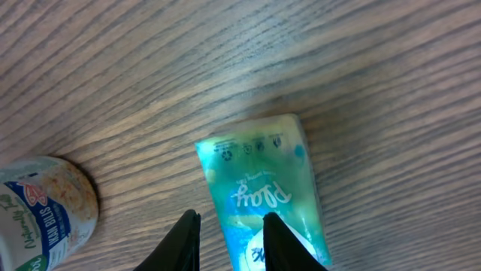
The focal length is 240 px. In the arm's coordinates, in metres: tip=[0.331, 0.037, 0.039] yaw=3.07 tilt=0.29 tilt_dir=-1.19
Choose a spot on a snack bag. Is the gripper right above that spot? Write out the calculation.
Snack bag: at (254, 158)
Going straight down, the gripper lands at: (241, 210)
Offset right in the image ≈ 0.005 m
Offset up in the image ≈ 0.023 m
Image right, in the arm's axes = (cos(yaw), sin(yaw)) = (cos(3.07), sin(3.07)) = (-0.997, 0.072)
Image up, in the arm's axes = (-sin(yaw), cos(yaw)) = (-0.072, -0.997)
Move = offset right · image right + offset up · image up = 0.005 · (-0.997, 0.072) + 0.023 · (-0.072, -0.997) = (-0.007, -0.023) m
Target = tip + move = (0.331, 0.037) + (-0.007, -0.023) = (0.324, 0.014) m
Distance to move = √((-0.007)² + (-0.023)²) = 0.024 m
Lined up (within 0.02 m)? 0.024 ≥ 0.02, so no
